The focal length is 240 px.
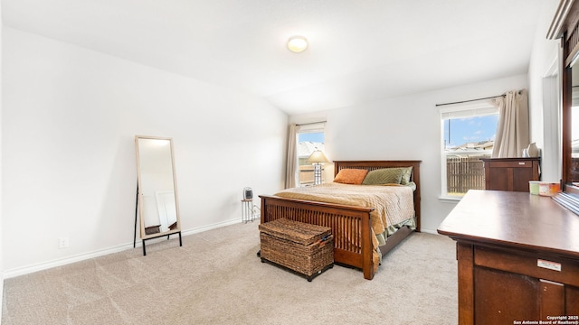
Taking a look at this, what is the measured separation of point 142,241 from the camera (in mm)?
3078

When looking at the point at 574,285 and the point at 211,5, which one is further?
the point at 211,5

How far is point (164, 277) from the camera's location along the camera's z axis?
244 centimetres

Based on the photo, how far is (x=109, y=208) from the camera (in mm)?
3113

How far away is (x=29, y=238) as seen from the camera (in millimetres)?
2588

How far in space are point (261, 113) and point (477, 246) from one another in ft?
15.1

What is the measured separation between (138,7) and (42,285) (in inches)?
111

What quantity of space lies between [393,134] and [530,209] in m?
3.22

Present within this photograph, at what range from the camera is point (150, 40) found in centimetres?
290

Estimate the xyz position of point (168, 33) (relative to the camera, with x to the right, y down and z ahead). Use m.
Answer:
(-1.39, -1.49, 2.81)

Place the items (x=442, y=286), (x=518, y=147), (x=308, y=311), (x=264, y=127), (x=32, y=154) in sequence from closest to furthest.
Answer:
(x=308, y=311) < (x=442, y=286) < (x=32, y=154) < (x=518, y=147) < (x=264, y=127)

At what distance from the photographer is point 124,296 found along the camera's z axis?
2098mm

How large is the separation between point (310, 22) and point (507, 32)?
2.09m

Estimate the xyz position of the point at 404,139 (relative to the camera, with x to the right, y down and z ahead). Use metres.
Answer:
(1.96, -0.39, 4.13)

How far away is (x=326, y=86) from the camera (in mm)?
4273

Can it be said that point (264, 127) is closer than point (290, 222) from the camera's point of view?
No

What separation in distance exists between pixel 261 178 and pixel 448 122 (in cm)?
347

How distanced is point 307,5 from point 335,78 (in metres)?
1.69

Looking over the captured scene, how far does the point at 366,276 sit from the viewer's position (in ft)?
7.69

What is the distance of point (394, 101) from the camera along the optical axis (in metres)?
4.22

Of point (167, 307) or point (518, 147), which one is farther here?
point (518, 147)

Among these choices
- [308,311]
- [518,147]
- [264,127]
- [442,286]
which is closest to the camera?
[308,311]

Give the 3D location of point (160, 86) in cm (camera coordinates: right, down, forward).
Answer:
(-189, -112, 358)
